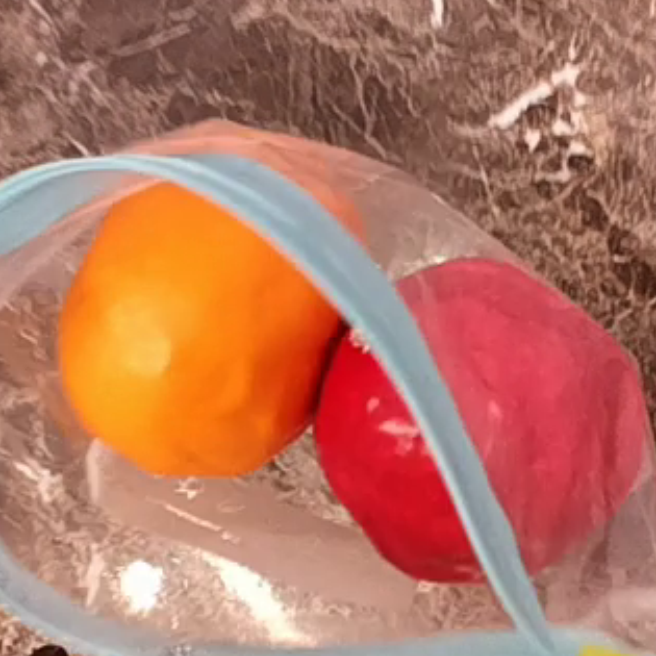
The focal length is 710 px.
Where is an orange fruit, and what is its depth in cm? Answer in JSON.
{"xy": [192, 336], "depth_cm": 12.8}
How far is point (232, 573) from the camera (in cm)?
22.2
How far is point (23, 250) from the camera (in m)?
0.107
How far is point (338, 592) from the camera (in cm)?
21.0
